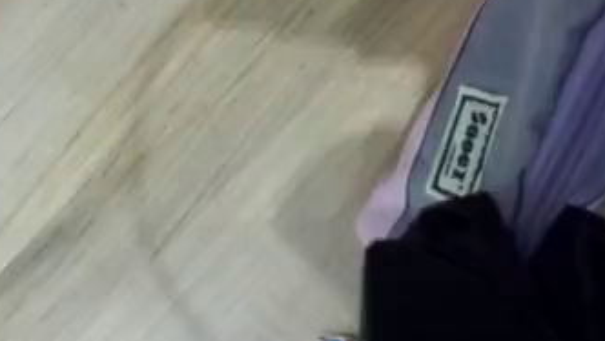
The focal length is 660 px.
The spot at column 143, row 309 lies at roughly 31.5 cm from the camera.
As far as I can tell, the spot at column 316, row 205 is 29.7 cm from the camera.
From where the picture was taken, the spot at column 199, row 234 is about 30.6 cm away.
In this image, the depth of the spot at column 390, row 175 is roughly 28.9 cm.
As far as I can tell, the spot at column 50, row 272 is 32.0 cm from the camera.
